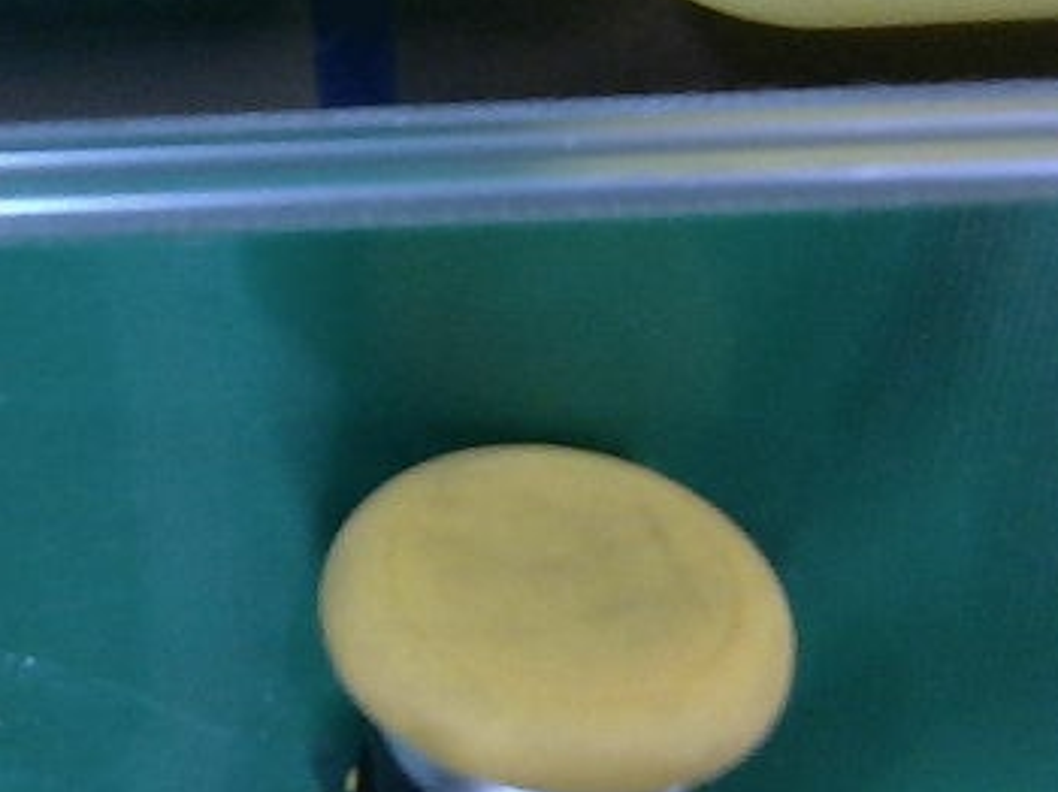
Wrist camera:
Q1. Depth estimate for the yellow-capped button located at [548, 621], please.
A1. 120mm

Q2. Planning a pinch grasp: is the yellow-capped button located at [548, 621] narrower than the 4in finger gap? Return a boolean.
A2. true

